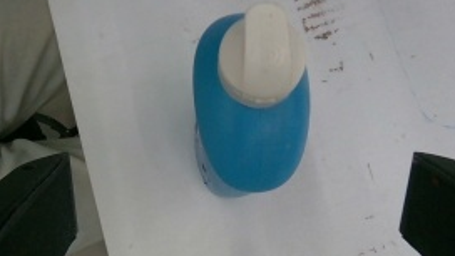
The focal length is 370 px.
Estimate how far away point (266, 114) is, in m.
0.15
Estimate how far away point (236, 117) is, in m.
0.15
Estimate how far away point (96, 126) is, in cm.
32.8
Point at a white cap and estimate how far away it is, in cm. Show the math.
Pixel: (261, 51)
Endpoints: (228, 92), (292, 28)
Span in pixels = √((292 - 228)² + (92 - 28)²) = 91 px
Real span ≈ 3.2 cm
Distance = focal length × real span / span in pixels = 370 × 3.2 / 91 = 13.0 cm
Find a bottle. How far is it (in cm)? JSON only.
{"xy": [251, 84], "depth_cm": 13.0}
